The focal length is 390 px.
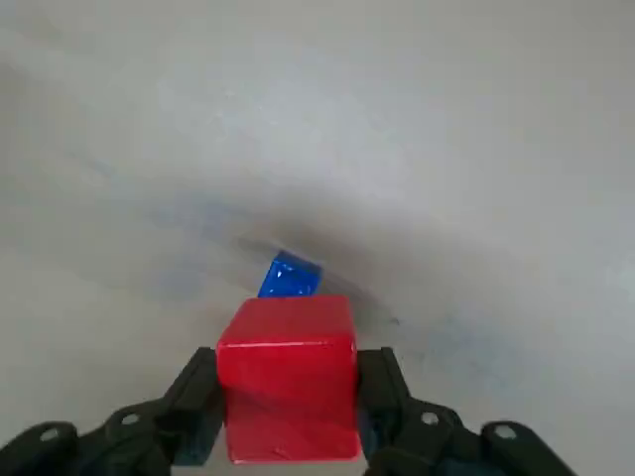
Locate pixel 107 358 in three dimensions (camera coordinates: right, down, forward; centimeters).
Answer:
(-15.7, 8.6, 28.0)

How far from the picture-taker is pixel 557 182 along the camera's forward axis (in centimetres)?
25.7

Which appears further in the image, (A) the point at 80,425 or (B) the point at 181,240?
(A) the point at 80,425

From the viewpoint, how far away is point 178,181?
0.26m

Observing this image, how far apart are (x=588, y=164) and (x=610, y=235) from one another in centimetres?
5.2

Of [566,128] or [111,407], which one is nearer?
[566,128]

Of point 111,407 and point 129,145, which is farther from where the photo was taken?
point 111,407

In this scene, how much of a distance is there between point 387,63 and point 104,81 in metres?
0.19

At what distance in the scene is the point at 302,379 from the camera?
12.0cm

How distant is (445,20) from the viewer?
9.57 inches

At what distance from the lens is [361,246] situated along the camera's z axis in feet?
0.87

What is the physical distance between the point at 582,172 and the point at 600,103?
0.147ft

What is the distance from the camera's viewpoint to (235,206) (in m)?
0.26

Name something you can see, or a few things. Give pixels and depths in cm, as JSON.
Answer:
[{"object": "red wooden cube", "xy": [288, 378], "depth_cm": 12.0}, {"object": "blue wooden cube", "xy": [290, 279], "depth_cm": 23.1}]

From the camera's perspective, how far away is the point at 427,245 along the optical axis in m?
0.27

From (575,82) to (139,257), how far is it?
31.6 centimetres

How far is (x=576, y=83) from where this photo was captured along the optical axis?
0.813 feet

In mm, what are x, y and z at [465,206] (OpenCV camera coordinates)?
(99, -24, 260)
